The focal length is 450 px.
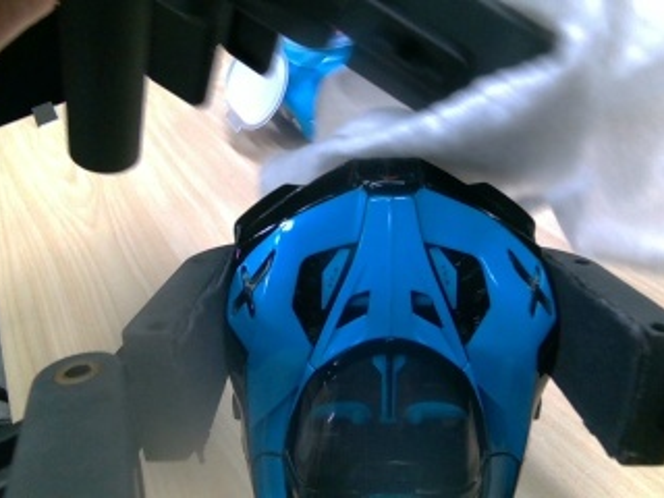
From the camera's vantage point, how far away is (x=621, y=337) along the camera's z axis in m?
0.066

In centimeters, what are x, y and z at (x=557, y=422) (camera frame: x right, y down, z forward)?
(9.5, 7.3, 18.7)

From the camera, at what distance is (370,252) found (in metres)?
0.072

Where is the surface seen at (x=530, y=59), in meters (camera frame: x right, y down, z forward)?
(0.035, -0.033, 0.078)

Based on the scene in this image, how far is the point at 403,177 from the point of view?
3.09 inches

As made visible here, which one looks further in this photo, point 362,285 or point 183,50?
point 183,50

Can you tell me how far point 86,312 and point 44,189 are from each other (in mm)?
164

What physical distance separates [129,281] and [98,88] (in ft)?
0.577

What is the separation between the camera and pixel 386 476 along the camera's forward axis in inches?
2.62

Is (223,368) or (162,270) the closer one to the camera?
(223,368)

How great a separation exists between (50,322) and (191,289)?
0.247 metres

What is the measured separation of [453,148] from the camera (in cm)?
8.1

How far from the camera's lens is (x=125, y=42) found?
0.124 metres

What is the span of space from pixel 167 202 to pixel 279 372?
0.295 meters

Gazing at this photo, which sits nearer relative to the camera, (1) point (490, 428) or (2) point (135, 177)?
(1) point (490, 428)

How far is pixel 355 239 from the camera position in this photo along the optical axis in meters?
0.073

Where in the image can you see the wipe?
(631, 156)

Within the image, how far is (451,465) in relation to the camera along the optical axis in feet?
0.219
